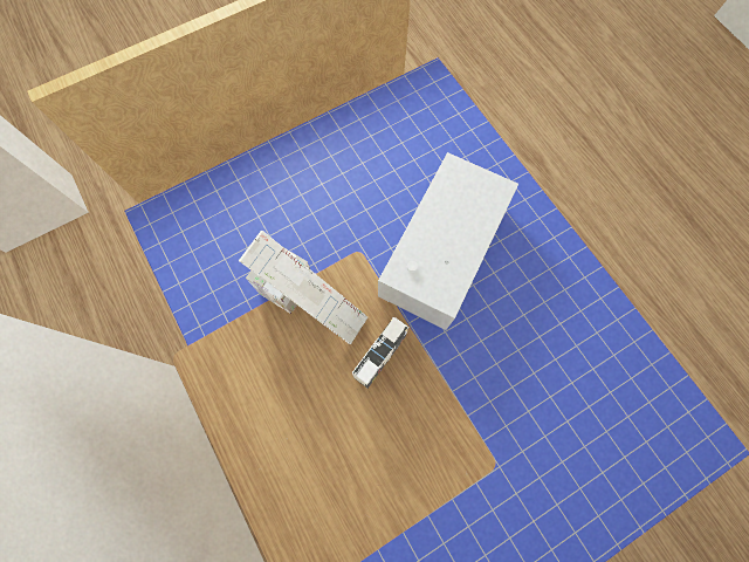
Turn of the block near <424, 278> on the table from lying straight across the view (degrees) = 63
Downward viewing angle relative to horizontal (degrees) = 72
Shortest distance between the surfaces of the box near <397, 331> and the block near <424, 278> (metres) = 0.03
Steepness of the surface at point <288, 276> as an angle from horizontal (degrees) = 40
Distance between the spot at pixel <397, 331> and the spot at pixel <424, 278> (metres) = 0.08
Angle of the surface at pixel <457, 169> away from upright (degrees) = 90
